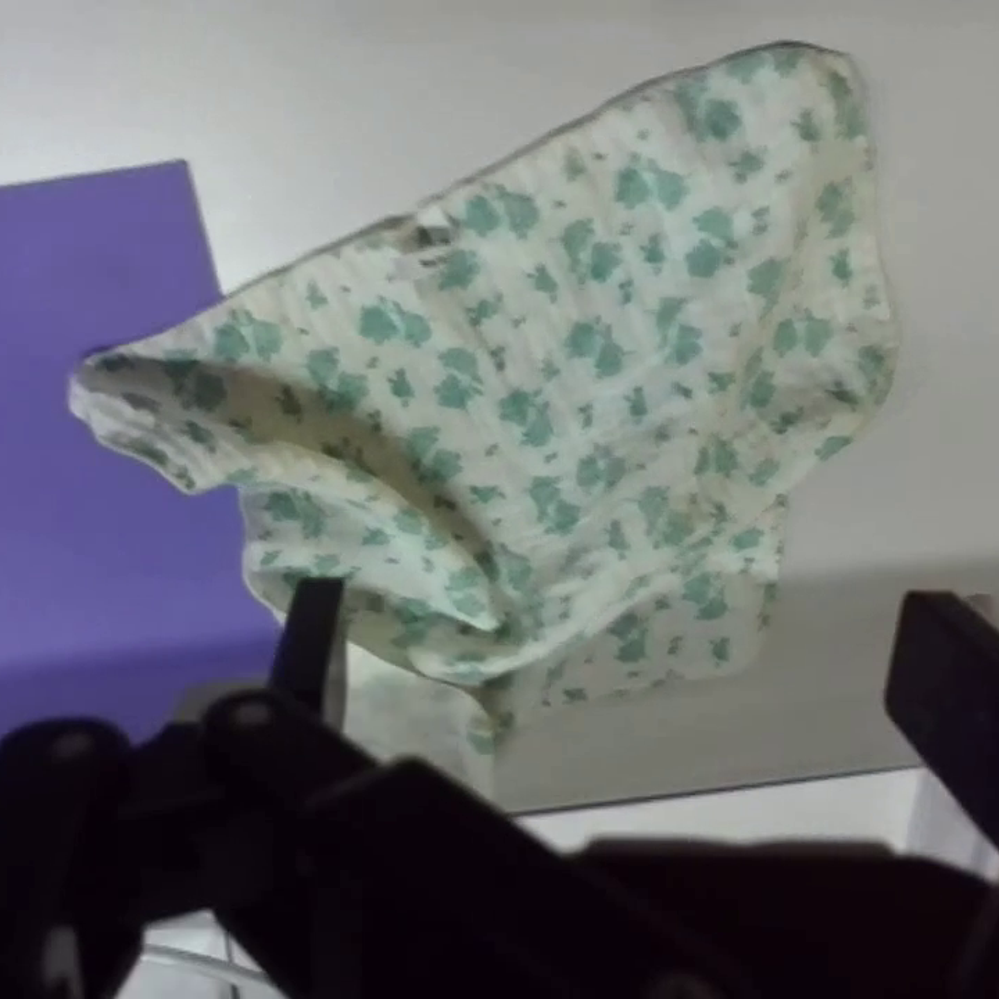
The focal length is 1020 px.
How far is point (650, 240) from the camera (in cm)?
37.5
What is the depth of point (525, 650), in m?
0.40
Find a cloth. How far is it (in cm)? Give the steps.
Position in the image: (608, 346)
Endpoints: (253, 592), (886, 279)
Span in pixels = sqrt((886 - 253)^2 + (592 - 279)^2) = 706 px
Physical span: about 27.5 cm
Distance = focal length * physical span / span in pixels = 1020 * 27.5 / 706 = 39.7 cm
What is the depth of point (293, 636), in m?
0.14
